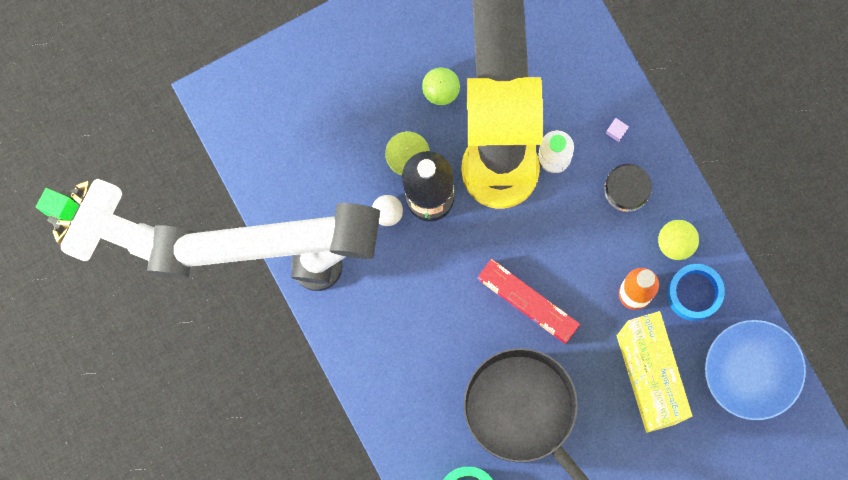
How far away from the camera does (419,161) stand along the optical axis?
3.395 metres

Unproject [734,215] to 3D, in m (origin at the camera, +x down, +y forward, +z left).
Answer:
(-0.055, 4.431, -0.692)

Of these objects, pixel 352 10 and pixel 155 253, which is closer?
pixel 155 253

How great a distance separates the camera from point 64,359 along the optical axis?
4421 mm

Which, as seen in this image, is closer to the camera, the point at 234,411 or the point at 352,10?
the point at 352,10

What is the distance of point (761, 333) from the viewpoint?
3585mm

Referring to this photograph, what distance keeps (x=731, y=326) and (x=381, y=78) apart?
0.789 meters

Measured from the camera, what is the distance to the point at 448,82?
362.9 centimetres

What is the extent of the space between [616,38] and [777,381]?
2.290 feet

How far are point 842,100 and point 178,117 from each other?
58.86 inches

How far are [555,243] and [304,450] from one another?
3.286 feet

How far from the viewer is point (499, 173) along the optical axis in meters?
3.467

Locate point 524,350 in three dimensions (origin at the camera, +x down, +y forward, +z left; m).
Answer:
(0.195, 3.509, -0.177)

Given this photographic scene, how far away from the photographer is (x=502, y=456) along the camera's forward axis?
11.775 ft

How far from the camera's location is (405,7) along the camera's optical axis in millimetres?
3715

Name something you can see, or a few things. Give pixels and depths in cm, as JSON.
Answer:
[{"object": "bottle", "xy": [556, 151], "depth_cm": 353.5}]

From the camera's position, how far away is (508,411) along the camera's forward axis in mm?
3600
